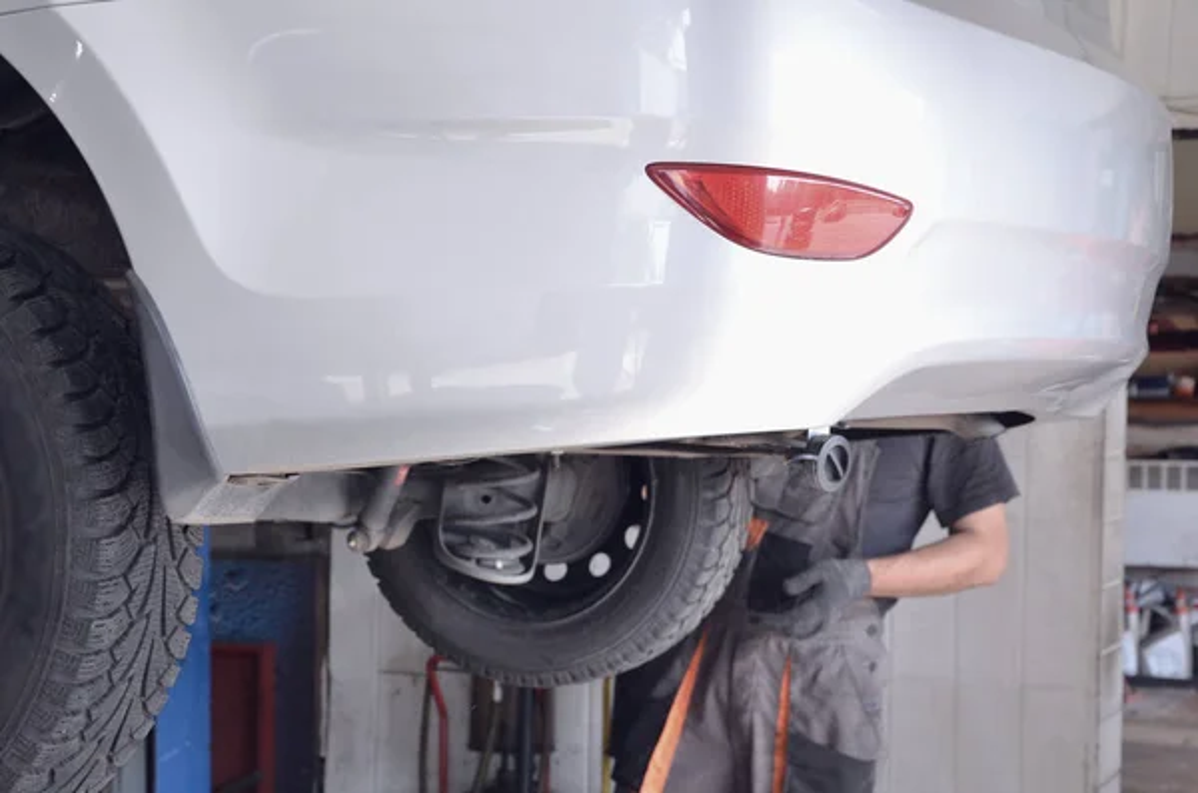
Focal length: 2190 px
[request] Report the point-to-point distance between the black tire at column 601, row 628 and the work glove at column 823, row 594. Report lengths in metres. A rough figure will do.
[reply] They're about 0.6 meters apart.
[request] is the camera less than 1 meter away from the black tire at column 601, row 628
(Y/N)
[reply] N
[request] Report the depth value at the wheel rim at column 576, row 576. Report lengths in metres. A rough figure will do.
[reply] About 3.3 meters from the camera.
[request] As seen in the photo, which lies farther from the camera: point column 1059, row 536 or the tail light lens at column 785, row 210?
[reply] The more distant is point column 1059, row 536.
[request] Which is farther out, point column 306, row 280 or point column 605, row 526?
[reply] Point column 605, row 526 is the farther one.
[request] depth of the work glove at column 823, row 594
Report lengths in metres. A rough figure will do.
[reply] Its depth is about 3.6 meters.
[request] Along the viewing direction, how far away is point column 721, row 262, in metres? A rough figure will do.
[reply] About 2.2 meters from the camera.
